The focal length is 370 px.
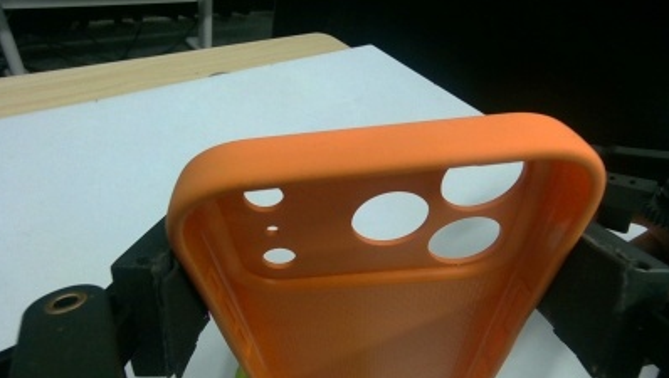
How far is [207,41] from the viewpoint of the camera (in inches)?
68.04

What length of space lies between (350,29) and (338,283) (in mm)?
1454

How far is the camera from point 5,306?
0.628 feet

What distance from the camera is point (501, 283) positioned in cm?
8.9

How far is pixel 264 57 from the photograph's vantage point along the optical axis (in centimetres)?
49.4

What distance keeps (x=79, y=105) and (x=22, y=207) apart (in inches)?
4.68

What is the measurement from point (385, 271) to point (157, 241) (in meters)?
0.051

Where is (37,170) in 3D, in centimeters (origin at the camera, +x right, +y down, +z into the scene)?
(-20.9, -1.3, 25.6)

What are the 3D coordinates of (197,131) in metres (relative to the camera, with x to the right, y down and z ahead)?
(-0.122, -0.051, 0.325)

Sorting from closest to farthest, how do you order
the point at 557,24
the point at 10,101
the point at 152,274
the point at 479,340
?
1. the point at 152,274
2. the point at 479,340
3. the point at 10,101
4. the point at 557,24

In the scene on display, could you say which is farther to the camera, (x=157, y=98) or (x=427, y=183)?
(x=157, y=98)

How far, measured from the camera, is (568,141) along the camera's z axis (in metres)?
0.060

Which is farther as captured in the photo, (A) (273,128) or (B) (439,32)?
(B) (439,32)

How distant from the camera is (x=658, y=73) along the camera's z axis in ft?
2.251

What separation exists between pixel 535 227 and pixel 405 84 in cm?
43.9

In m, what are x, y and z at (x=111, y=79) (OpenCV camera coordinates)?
(-0.237, -0.116, 0.387)

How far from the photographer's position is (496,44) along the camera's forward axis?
0.939m

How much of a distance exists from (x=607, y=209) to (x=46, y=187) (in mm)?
367

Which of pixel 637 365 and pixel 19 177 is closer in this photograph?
pixel 637 365

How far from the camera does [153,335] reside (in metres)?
0.069

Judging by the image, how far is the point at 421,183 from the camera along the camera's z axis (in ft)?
0.232

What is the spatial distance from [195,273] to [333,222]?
0.029 m

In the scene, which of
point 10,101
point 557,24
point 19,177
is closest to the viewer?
point 19,177
